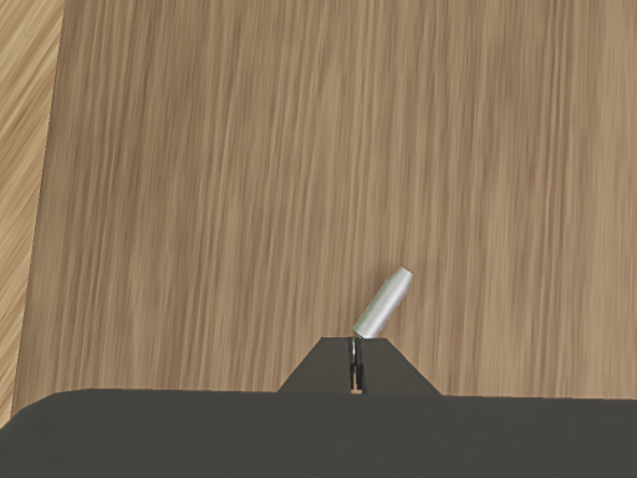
measured depth of the plug at (x=383, y=304)	23.0 cm
sensor-to-pixel (x=229, y=173) distance	25.7 cm
direct distance the plug at (x=383, y=304)–pixel (x=256, y=47)	12.7 cm
